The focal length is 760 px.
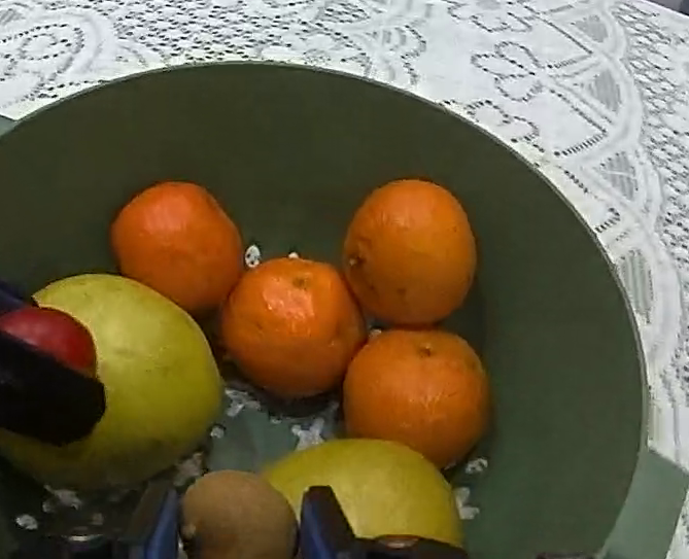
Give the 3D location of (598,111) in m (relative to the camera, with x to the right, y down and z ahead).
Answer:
(0.140, -0.092, 0.400)

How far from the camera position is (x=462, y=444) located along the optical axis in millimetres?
227

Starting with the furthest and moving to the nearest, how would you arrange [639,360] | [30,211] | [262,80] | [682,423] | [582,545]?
[682,423] → [262,80] → [30,211] → [639,360] → [582,545]

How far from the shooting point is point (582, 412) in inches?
8.09

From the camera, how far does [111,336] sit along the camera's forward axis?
0.200m

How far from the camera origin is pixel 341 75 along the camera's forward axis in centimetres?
24.6

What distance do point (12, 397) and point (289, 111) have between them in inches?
5.84

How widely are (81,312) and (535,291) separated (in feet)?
0.438

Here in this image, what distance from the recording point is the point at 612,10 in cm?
48.2

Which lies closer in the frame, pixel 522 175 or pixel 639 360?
pixel 639 360

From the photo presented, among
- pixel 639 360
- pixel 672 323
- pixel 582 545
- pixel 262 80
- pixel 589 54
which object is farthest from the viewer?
pixel 589 54

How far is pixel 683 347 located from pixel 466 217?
13.6 centimetres

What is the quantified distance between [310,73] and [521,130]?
0.167m

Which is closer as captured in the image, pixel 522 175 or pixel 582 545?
pixel 582 545

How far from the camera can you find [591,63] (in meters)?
0.433

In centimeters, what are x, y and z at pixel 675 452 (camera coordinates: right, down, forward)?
(12.8, 6.4, 27.2)

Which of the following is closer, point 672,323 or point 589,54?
point 672,323

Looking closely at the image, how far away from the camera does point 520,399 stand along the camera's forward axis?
233 millimetres

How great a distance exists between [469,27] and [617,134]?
11.0 cm

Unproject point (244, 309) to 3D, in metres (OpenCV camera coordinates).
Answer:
(-0.031, 0.009, 0.241)

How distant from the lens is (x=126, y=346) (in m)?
0.199

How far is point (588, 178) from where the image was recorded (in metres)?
0.363

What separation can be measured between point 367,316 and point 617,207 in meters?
0.165
